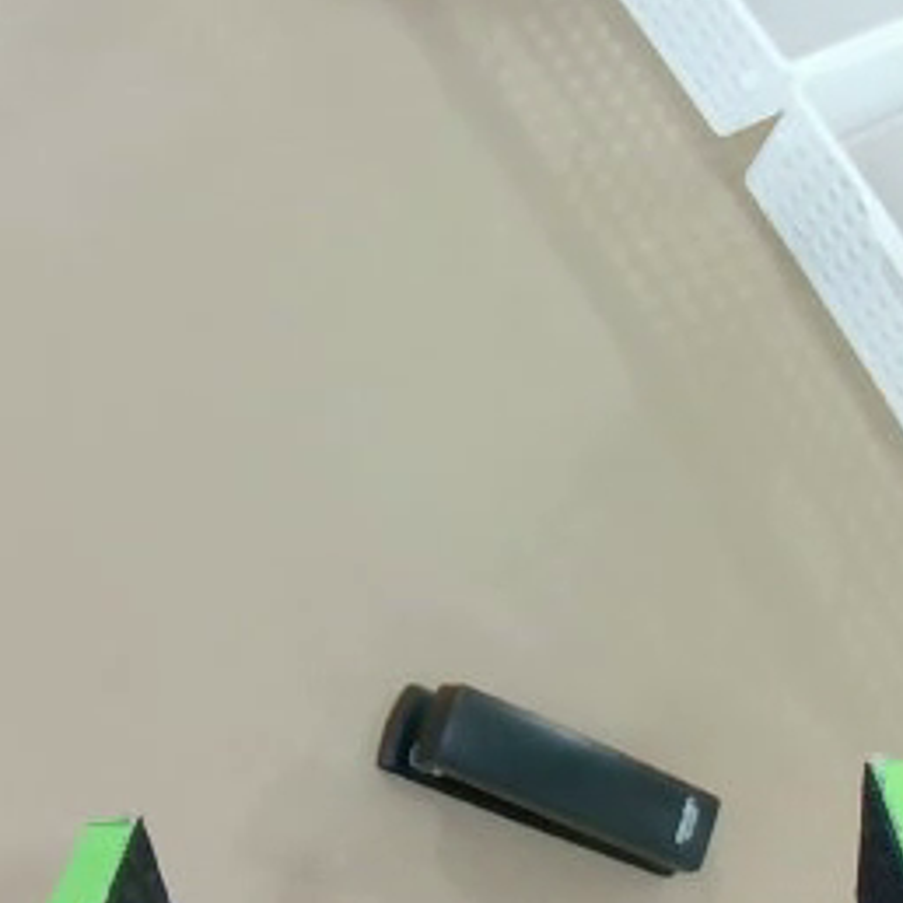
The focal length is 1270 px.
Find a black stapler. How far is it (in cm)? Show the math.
Pixel: (547, 785)
Endpoints: (389, 713), (708, 838)
Span in pixels = sqrt((708 - 389)^2 + (838 - 713)^2) = 343 px
Actual span ≈ 12.2 cm
Depth = focal length * actual span / span in pixels = 1270 * 12.2 / 343 = 45.2 cm
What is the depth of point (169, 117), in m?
0.507
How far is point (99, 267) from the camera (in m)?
0.482
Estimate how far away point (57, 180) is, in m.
0.489
